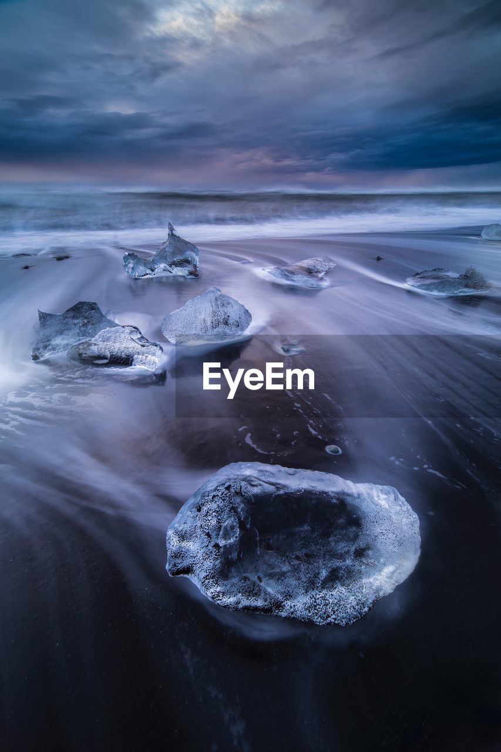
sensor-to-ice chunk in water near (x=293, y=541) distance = 94 cm.
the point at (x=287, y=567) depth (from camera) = 91 cm.
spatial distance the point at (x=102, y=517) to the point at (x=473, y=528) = 91 cm.
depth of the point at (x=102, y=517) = 110 cm.
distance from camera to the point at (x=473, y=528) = 105 cm.
